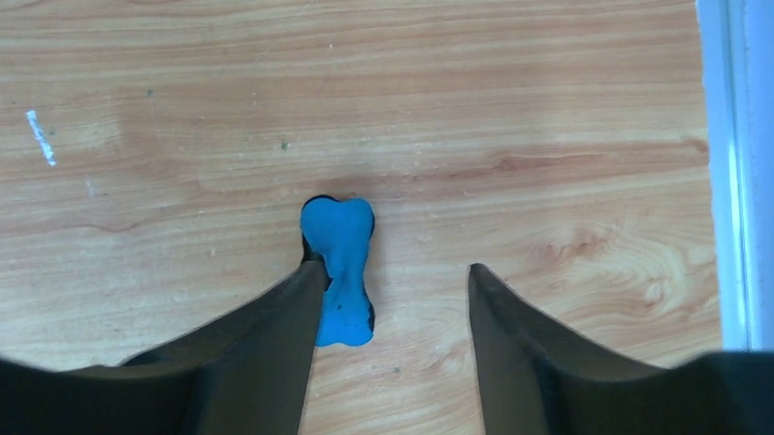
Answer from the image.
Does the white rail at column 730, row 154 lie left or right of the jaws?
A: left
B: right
B
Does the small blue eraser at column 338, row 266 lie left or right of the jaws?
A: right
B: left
B
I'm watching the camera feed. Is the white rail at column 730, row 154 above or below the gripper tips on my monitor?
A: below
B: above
B
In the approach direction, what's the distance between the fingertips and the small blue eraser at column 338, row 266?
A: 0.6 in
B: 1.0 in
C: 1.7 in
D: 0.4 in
C
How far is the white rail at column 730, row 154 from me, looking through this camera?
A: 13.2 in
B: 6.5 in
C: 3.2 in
A
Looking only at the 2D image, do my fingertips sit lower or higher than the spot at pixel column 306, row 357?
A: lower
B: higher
B
